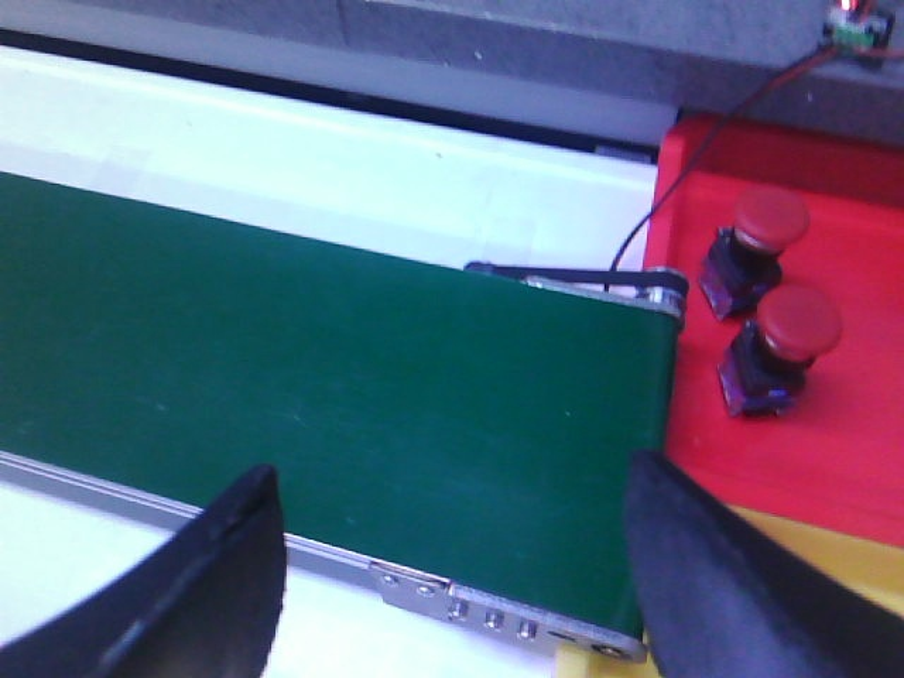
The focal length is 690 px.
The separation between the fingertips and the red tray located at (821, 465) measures 32.4 centimetres.
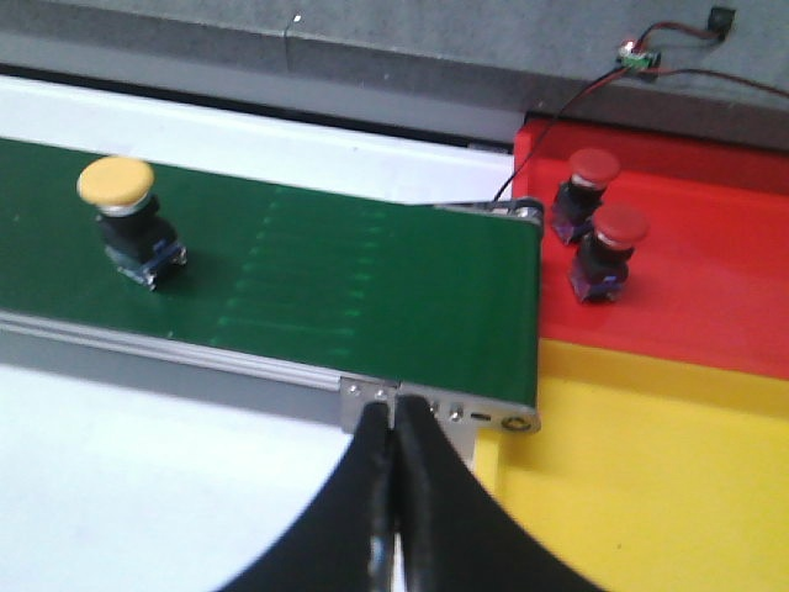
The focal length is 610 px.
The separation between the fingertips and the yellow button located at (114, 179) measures 27.7 centimetres.
